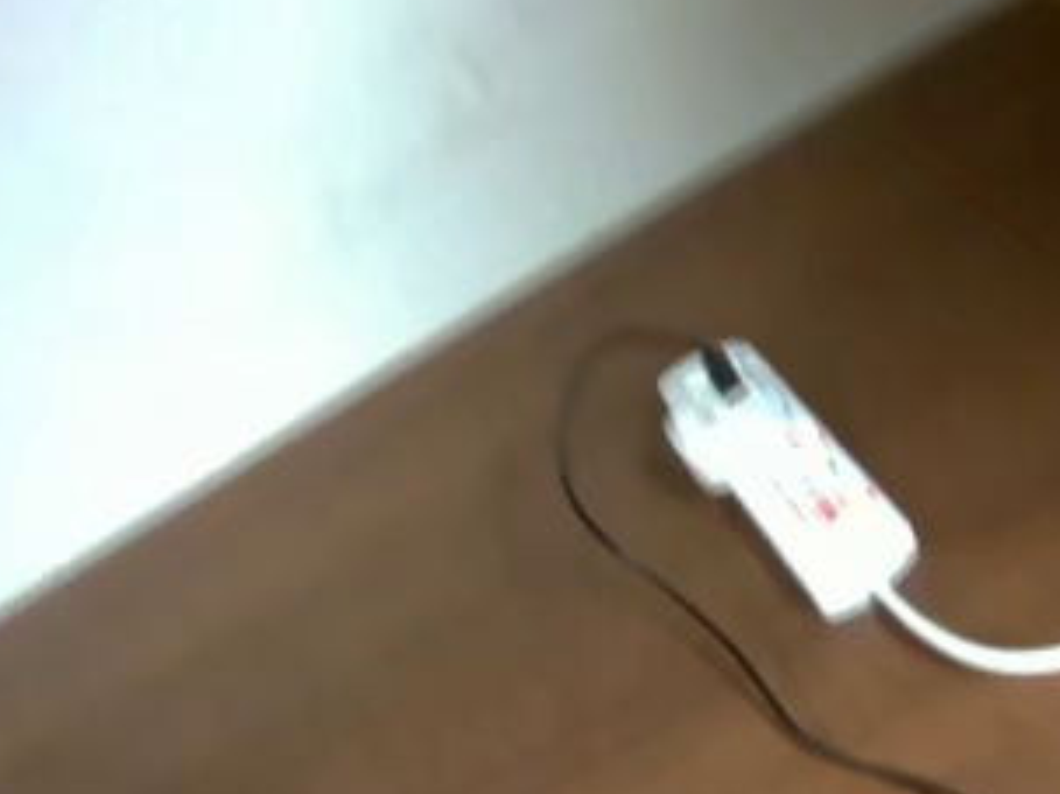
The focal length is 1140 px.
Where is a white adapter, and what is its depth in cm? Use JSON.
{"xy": [764, 456], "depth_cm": 66.3}
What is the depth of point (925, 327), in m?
0.72
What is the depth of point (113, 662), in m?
0.81
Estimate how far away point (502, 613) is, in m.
0.71
